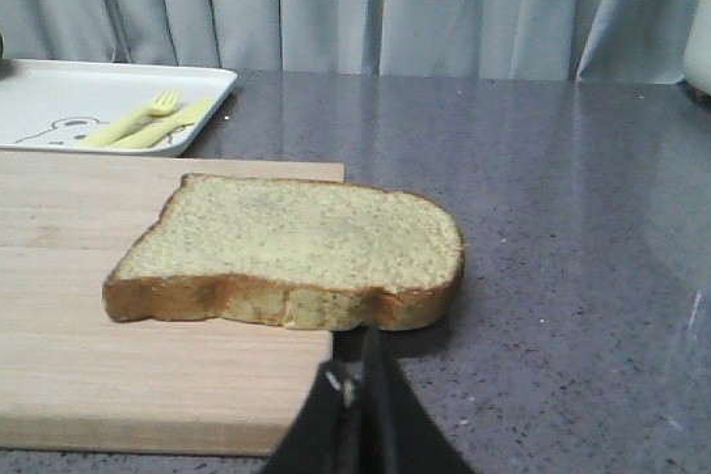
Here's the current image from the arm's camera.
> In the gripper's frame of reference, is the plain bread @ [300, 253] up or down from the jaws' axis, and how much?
down by 3.5 cm
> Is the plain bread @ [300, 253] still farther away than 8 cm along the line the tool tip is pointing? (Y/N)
Y
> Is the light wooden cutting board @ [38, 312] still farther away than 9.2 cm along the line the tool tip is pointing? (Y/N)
Y
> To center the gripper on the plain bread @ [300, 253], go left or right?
left
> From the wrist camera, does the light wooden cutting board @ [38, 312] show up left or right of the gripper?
left
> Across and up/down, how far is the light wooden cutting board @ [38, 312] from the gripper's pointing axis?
left by 12.6 cm and down by 5.0 cm
